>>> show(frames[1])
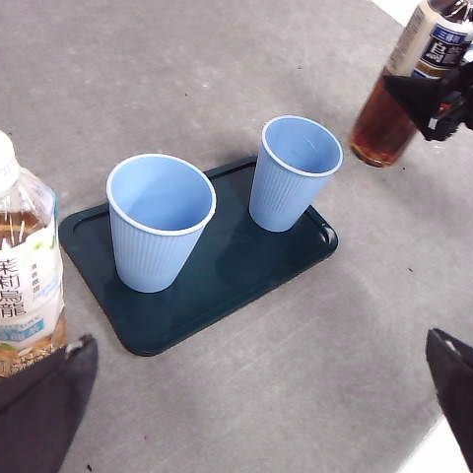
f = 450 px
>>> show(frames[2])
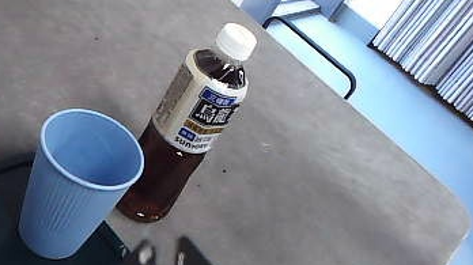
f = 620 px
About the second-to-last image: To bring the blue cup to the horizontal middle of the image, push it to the right.
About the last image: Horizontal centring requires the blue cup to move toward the right.
